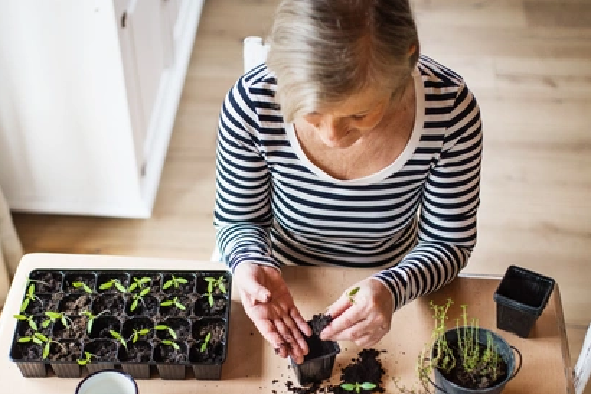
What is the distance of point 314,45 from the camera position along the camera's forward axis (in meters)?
1.23

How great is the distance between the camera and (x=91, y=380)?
133 cm

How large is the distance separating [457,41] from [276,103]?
2294mm

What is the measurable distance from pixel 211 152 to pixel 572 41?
165 cm

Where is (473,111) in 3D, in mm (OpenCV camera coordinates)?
(313, -149, 1522)

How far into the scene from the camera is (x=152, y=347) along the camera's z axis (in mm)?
1404

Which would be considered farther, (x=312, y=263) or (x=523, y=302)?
(x=312, y=263)

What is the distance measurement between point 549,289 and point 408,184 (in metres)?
0.31

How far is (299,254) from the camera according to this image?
1.75 meters

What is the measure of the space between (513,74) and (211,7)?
4.31ft

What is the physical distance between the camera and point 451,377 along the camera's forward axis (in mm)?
1354

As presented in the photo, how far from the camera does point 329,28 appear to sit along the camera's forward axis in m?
1.23

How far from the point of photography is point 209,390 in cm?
140

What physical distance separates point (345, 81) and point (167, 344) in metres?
0.53

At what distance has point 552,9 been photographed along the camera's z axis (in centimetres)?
383

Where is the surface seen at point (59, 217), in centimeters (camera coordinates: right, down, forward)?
(-79, 7, 278)

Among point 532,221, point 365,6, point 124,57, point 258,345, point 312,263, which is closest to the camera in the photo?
point 365,6

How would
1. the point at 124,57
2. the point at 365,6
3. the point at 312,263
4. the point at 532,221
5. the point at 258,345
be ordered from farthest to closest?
the point at 532,221, the point at 124,57, the point at 312,263, the point at 258,345, the point at 365,6

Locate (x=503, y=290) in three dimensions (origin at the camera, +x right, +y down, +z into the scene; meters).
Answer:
(0.36, 0.16, 1.49)

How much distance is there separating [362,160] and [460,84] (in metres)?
0.21

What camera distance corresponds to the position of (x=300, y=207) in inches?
63.8

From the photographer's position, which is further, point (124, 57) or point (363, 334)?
point (124, 57)
